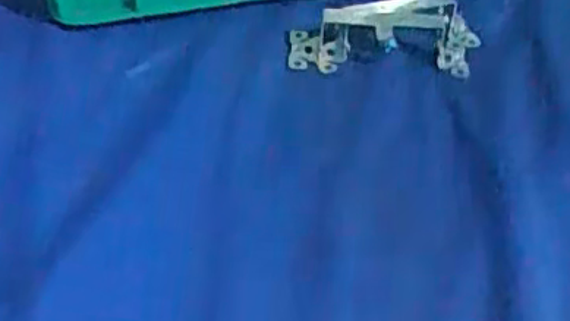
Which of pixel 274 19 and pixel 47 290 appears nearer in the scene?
pixel 274 19

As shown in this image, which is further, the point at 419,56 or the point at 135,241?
the point at 135,241

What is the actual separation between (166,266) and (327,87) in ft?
0.577

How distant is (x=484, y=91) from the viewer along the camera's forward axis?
0.484 m

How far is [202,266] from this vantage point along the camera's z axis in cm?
57.9

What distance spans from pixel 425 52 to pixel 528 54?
61 mm

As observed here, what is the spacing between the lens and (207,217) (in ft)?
1.849

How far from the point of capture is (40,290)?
1.919 feet

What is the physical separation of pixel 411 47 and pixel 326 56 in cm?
5.1

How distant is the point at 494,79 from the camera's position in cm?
48.5

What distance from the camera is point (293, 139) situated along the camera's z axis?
0.515 m

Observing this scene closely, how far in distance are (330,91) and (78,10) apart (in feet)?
0.521

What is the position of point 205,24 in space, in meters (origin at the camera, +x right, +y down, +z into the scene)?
(-0.048, -0.083, 0.513)

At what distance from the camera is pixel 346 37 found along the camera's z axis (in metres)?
0.486

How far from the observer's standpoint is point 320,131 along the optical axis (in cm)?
50.8

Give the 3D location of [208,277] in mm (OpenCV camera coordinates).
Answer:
(-52, 81, 580)

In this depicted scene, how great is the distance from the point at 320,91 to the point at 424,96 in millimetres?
63

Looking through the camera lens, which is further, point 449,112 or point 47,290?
point 47,290

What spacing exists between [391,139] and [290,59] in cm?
7.7

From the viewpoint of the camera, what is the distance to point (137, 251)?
57.8 centimetres

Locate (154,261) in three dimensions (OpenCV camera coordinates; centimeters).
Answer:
(-8.9, 6.9, 58.2)
